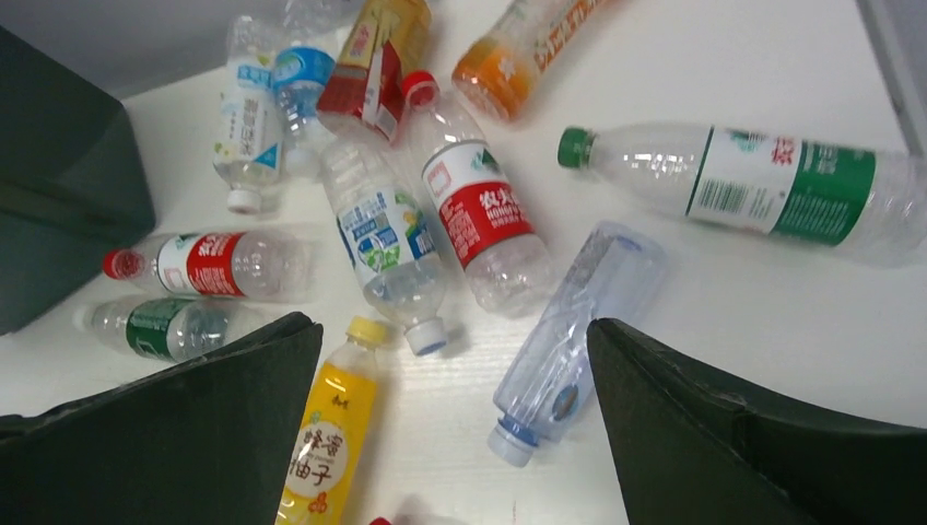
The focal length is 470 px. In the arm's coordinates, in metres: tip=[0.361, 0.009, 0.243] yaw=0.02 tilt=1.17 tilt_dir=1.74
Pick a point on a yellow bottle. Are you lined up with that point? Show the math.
Yellow bottle: at (339, 405)
Spot straight below the gripper: (543, 357)
Error right in the image ≈ -0.158 m
Error up in the image ≈ -0.034 m
Image right, in the arm's axes = (cos(yaw), sin(yaw)) = (cos(0.02), sin(0.02)) = (1.000, 0.020)
Image up, in the arm's axes = (-sin(yaw), cos(yaw)) = (-0.020, 1.000)
Move = error right · image right + error up · image up = -0.158 · (1.000, 0.020) + (-0.034) · (-0.020, 1.000) = (-0.157, -0.037) m
New position = tip + move = (0.361, 0.009) + (-0.157, -0.037) = (0.204, -0.028) m
Distance to move = √((-0.157)² + (-0.037)²) = 0.161 m
Lined up (within 0.02 m)? 0.161 ≥ 0.02, so no
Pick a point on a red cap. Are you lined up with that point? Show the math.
Red cap: at (420, 84)
Spot straight below the gripper: (543, 357)
Error right in the image ≈ -0.098 m
Error up in the image ≈ 0.235 m
Image right, in the arm's axes = (cos(yaw), sin(yaw)) = (cos(0.02), sin(0.02)) = (1.000, 0.020)
Image up, in the arm's axes = (-sin(yaw), cos(yaw)) = (-0.020, 1.000)
Move = error right · image right + error up · image up = -0.098 · (1.000, 0.020) + 0.235 · (-0.020, 1.000) = (-0.103, 0.233) m
New position = tip + move = (0.361, 0.009) + (-0.103, 0.233) = (0.258, 0.242) m
Distance to move = √((-0.103)² + 0.233²) = 0.255 m
Lined up (within 0.02 m)? 0.255 ≥ 0.02, so no
